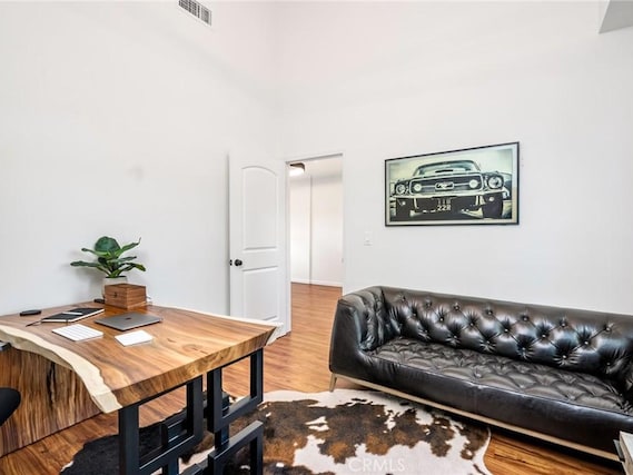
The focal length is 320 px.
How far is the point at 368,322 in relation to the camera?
243 cm

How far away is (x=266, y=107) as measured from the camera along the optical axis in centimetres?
380

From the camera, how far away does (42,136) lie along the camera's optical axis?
6.72ft

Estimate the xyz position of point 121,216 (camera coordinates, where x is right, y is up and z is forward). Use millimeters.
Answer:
(-1503, 163, 2466)

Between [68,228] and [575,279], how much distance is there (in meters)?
3.69

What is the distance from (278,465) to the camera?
1628 mm

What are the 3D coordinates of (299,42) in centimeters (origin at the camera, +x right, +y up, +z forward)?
(-20, 233, 379)

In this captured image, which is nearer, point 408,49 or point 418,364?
point 418,364

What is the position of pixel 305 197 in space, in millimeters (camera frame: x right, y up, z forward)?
(-254, 935, 7409)

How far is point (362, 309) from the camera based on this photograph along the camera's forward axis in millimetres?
2399

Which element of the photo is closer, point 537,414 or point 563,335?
point 537,414

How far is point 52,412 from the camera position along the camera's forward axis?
6.42ft

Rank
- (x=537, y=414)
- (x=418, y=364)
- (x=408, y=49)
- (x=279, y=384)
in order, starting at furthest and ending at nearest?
1. (x=408, y=49)
2. (x=279, y=384)
3. (x=418, y=364)
4. (x=537, y=414)

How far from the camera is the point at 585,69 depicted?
234 cm

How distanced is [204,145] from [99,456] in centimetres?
250

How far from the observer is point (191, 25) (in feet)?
9.60

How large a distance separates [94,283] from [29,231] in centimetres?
52

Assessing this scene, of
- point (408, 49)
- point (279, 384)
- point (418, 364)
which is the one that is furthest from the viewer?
point (408, 49)

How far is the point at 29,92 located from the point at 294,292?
199 inches

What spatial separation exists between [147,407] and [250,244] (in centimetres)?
171

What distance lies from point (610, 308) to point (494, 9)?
2.57 metres

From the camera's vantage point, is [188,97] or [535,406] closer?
[535,406]

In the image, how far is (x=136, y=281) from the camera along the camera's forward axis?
8.46 ft
